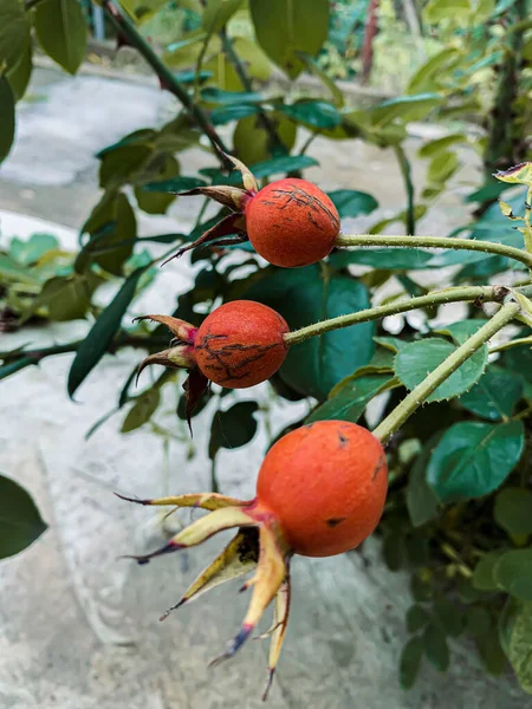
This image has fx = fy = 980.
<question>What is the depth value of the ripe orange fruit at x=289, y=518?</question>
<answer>6.1 inches</answer>
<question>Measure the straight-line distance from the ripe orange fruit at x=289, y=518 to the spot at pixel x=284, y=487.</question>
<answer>0.2 inches</answer>
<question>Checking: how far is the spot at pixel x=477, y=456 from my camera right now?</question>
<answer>10.3 inches</answer>
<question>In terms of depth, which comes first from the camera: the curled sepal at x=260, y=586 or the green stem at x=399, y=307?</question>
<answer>the curled sepal</answer>
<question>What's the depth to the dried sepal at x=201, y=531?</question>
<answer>6.1 inches</answer>
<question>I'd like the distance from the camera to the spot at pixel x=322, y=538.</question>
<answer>6.1 inches</answer>
